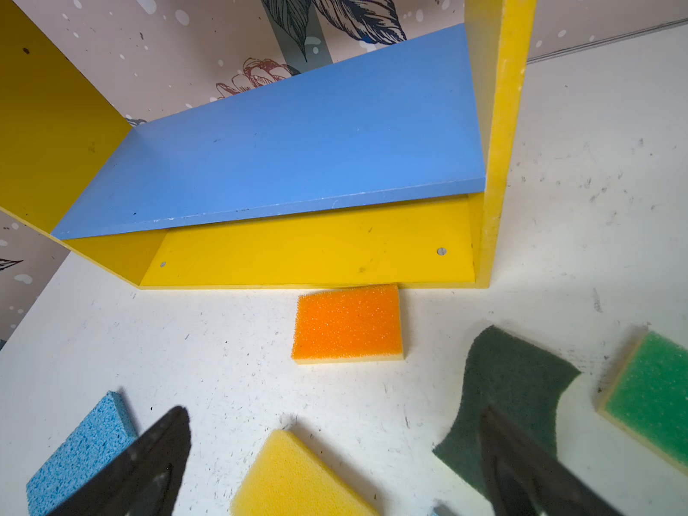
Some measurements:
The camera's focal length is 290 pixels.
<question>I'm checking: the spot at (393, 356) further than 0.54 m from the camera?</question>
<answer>No.</answer>
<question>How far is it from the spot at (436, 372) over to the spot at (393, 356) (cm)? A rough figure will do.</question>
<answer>It comes to 4 cm.</answer>
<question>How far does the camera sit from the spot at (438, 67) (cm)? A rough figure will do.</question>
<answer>Somewhere near 26 cm.</answer>
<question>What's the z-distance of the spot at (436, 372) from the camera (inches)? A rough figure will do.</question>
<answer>11 in, roughly.</answer>
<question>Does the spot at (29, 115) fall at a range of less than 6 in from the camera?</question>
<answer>No.</answer>
